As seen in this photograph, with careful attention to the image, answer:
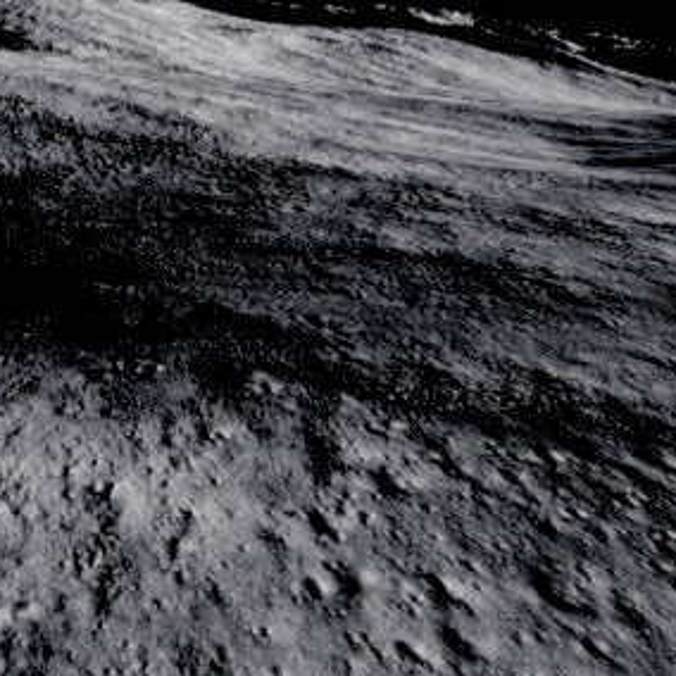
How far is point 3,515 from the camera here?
1700cm

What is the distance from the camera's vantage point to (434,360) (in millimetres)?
28083

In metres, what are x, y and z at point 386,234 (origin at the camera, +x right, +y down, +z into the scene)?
(2.82, -6.54, 47.04)

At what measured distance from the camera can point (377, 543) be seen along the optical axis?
1694 centimetres

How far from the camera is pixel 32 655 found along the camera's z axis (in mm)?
12838

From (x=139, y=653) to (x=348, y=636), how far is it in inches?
137

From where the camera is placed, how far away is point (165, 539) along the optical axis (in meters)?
16.5

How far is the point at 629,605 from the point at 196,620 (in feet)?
25.7

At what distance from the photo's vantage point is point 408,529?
57.7ft

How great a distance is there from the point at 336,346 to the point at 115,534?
13957 mm

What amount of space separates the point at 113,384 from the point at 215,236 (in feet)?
71.2

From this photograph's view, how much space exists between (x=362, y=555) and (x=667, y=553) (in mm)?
6228

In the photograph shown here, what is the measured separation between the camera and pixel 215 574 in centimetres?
1542

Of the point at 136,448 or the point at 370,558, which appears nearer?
the point at 370,558

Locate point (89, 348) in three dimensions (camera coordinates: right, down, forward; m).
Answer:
(-9.65, 0.35, 28.98)

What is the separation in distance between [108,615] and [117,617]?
186mm

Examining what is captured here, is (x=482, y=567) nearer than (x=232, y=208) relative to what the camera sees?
Yes

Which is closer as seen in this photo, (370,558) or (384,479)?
(370,558)

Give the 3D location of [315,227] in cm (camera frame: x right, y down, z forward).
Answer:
(-156, -719, 4828)

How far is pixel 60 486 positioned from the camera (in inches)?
726

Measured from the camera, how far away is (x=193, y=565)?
15.7 meters

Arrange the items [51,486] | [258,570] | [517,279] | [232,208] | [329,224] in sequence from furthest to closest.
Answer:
[232,208] > [329,224] > [517,279] > [51,486] > [258,570]

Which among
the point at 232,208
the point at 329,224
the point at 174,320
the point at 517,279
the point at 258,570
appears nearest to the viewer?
the point at 258,570
